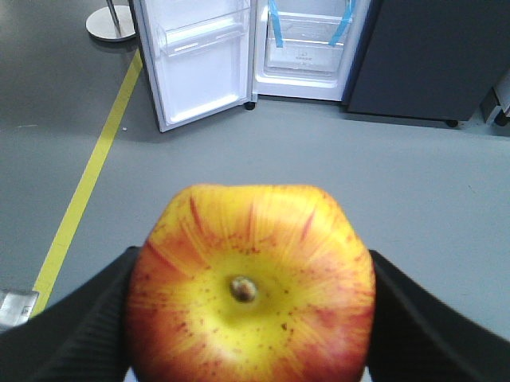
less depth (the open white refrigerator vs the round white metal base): the open white refrigerator
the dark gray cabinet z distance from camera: 52.1 inches
